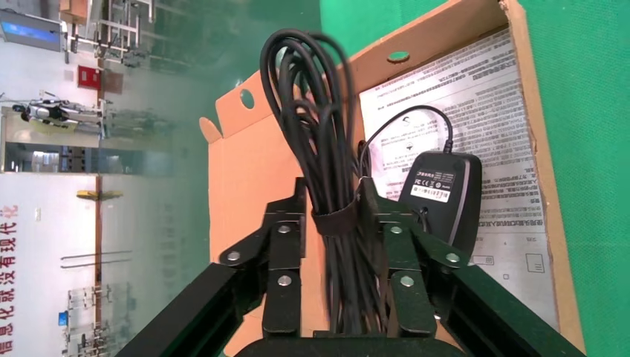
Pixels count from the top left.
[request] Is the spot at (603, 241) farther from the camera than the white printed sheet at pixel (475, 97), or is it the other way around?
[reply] the white printed sheet at pixel (475, 97)
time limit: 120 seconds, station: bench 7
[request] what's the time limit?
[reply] 120 seconds
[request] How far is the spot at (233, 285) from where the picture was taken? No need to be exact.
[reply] around 0.10 m
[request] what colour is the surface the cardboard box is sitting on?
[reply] it's green.
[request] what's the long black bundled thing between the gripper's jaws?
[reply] a coiled cable
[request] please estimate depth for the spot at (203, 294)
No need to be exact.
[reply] around 0.09 m
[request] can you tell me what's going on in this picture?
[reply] a black gripper is at a bundled black cable over an open cardboard box, which also has a black device and a printed sheet in it, all on a green surface.
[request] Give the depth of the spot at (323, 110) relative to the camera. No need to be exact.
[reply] around 0.15 m
